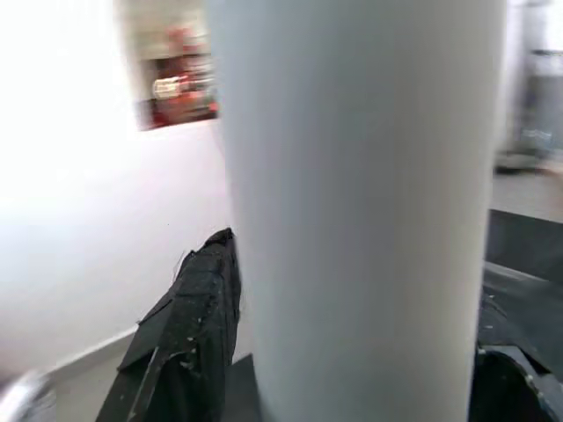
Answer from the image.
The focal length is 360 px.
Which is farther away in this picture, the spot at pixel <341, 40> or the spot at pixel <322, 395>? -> the spot at pixel <322, 395>
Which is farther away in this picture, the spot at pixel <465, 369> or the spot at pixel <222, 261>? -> the spot at pixel <222, 261>
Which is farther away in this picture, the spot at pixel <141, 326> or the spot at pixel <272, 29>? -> the spot at pixel <141, 326>
